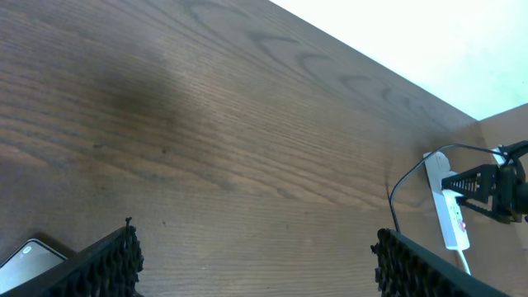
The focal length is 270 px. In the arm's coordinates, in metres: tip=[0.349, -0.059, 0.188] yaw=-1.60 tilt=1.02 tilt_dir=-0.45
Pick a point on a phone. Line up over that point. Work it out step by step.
Phone: pixel (34, 259)
Where the gripper would land: (145, 259)
Gap right in the image ≈ -0.080 m
Gap up in the image ≈ -0.002 m
Image right, in the arm's axes = (cos(yaw), sin(yaw)) = (cos(-1.60), sin(-1.60)) = (-0.029, -1.000)
Image up, in the arm's axes = (-sin(yaw), cos(yaw)) = (1.000, -0.029)
Move = gap right × image right + gap up × image up = -0.080 × (-0.029, -1.000) + (-0.002) × (1.000, -0.029) = (0.000, 0.080) m
New position = tip + move = (0.349, -0.059) + (0.000, 0.080) = (0.349, 0.021) m
Length of the move = √(0.000² + 0.080²) = 0.080 m
Lined up before moving (within 0.02 m)? 0.080 ≥ 0.02, so no
